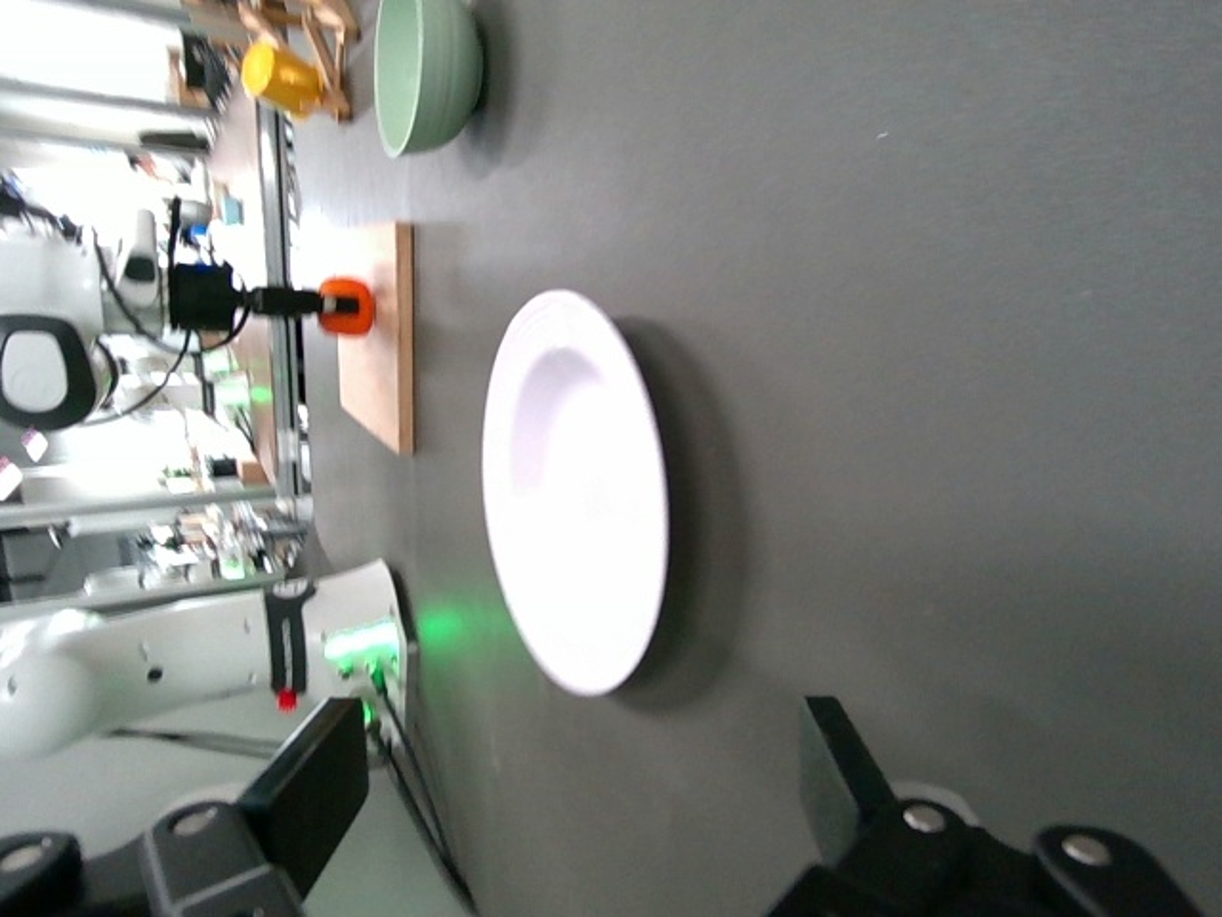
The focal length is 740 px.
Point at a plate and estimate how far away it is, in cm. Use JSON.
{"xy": [575, 469], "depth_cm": 43.7}
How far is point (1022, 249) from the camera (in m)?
0.21
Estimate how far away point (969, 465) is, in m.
0.23
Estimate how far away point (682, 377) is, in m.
0.35
